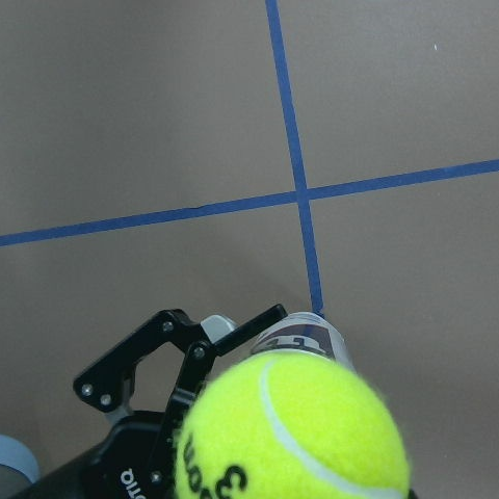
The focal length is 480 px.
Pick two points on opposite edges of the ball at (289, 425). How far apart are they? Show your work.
Actual size ~ 5.6 cm
Edge pixels: (182, 425), (394, 425)
Size in pixels = 394 - 182 = 212 px
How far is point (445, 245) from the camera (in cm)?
40.9
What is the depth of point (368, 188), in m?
0.417
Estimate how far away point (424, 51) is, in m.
0.415
